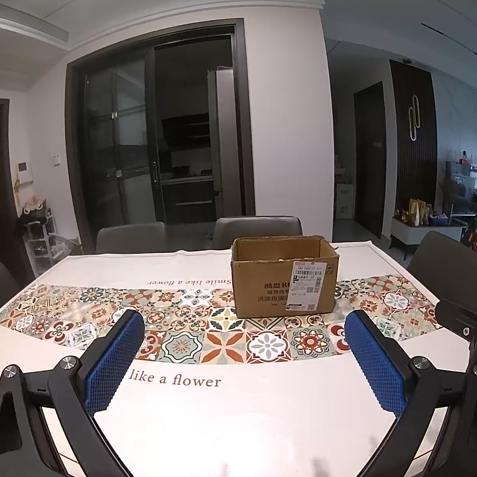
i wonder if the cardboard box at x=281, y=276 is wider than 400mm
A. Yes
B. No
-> B
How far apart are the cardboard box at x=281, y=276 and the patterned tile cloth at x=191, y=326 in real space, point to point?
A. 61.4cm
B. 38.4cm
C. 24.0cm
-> C
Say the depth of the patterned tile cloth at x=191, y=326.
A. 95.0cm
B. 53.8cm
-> B
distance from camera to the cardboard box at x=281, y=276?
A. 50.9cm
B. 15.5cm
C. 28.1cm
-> A
